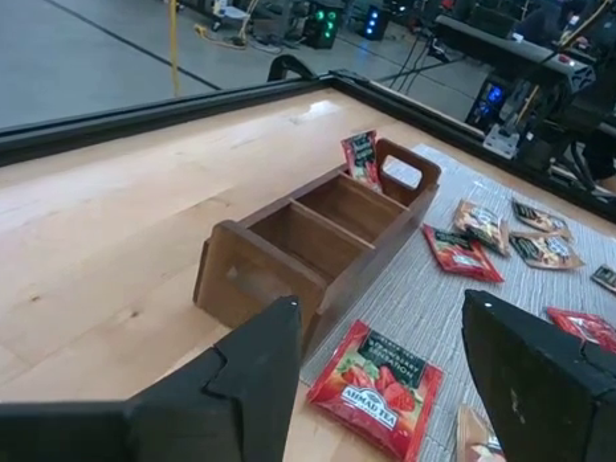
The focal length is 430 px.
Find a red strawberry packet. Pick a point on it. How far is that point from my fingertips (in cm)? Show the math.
Where the fingertips would meet: at (378, 303), depth ≈ 11.0 cm
Red strawberry packet: at (378, 384), depth ≈ 24.8 cm
Forward = object depth − fingertip depth = 24.8 − 11.0 = 13.8 cm
Right of the fingertips ≈ 1.3 cm
Down from the fingertips ≈ 7.1 cm
Total distance = √(forward² + right² + down²) = √(13.8² + 1.3² + 7.1²) = 15.6 cm
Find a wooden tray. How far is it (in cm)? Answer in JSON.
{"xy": [310, 249], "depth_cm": 30.3}
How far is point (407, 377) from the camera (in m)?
0.261
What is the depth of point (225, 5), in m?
4.001
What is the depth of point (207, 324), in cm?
25.3
